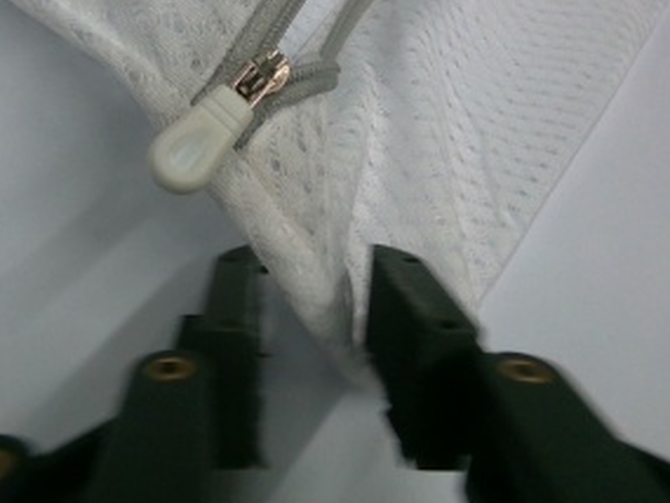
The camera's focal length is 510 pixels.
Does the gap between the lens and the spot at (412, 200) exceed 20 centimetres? No.
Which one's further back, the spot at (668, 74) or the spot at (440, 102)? I think the spot at (668, 74).
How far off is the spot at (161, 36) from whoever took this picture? About 9 centimetres from the camera.
